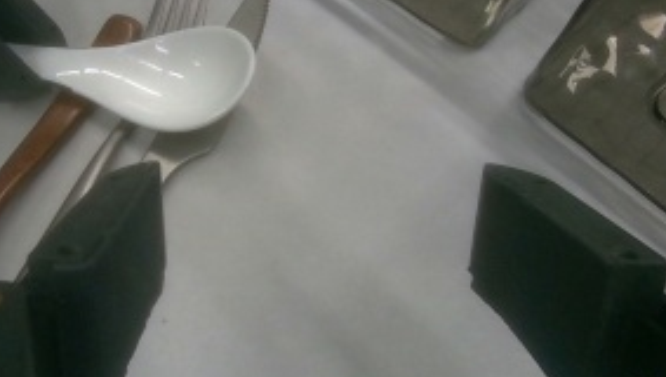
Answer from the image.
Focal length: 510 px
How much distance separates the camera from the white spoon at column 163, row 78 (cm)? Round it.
18
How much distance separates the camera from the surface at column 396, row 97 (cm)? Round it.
20
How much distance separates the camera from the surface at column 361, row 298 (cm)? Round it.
17
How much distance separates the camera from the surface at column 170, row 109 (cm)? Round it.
17
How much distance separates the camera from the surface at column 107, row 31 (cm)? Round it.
19
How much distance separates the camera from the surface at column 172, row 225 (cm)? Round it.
17
